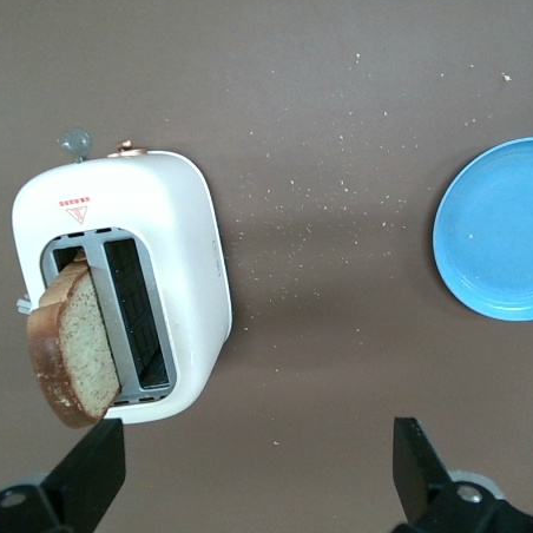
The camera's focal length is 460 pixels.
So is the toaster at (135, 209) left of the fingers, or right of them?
left

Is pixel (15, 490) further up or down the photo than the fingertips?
down

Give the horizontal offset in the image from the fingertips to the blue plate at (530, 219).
right: 27.1 centimeters

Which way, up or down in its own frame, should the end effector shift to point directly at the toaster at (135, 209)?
up

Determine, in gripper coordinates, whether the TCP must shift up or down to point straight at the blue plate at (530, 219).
up

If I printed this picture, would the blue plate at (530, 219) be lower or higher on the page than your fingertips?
higher

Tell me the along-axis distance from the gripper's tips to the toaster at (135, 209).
18.2 centimeters

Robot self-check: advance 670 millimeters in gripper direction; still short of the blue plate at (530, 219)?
no

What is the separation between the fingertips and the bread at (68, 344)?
19.8 centimeters

